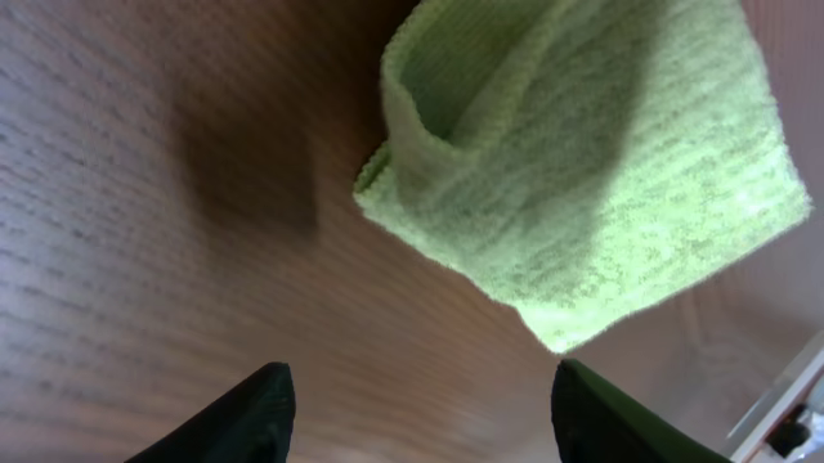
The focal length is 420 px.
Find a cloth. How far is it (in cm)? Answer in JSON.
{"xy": [580, 172], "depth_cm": 11.7}
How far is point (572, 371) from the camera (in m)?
0.082
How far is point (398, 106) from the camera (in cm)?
9.3
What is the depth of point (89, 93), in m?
0.085
